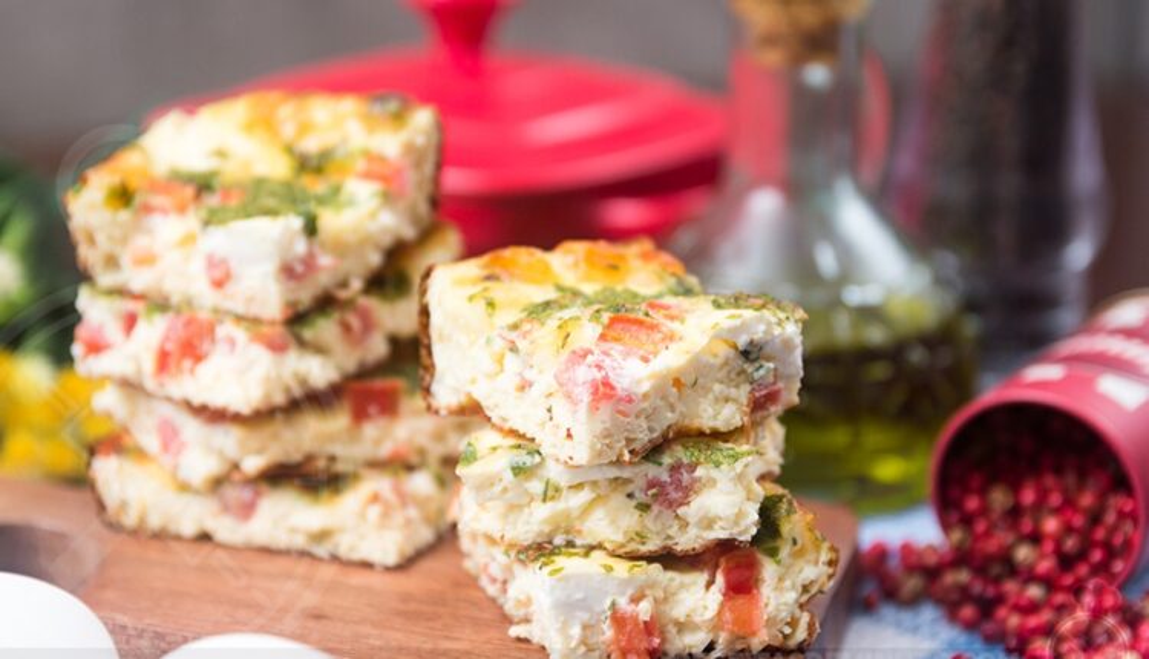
Range to the spot at pixel 316,426? Use a full sentence. Measured from the camera, the spot at pixel 316,426 is 479 mm away.
Which of the two, the stack of omelette slices near 268,327 or the bottle neck near 797,118, is further from the camera? Use a full sentence. Comparing how far the stack of omelette slices near 268,327 and the bottle neck near 797,118 are from the camera, the farther is the bottle neck.
what depth is the spot at pixel 837,428 at
Use a full sentence. Along the camera's viewing axis, the spot at pixel 837,428 is 543 mm out.
The spot at pixel 851,416: less than 1000 mm from camera? Return a boolean. true
What depth does the camera see the spot at pixel 60,411 at? Use a full sentence. Along the camera's viewing axis, the spot at pixel 60,411 is 533 mm out.
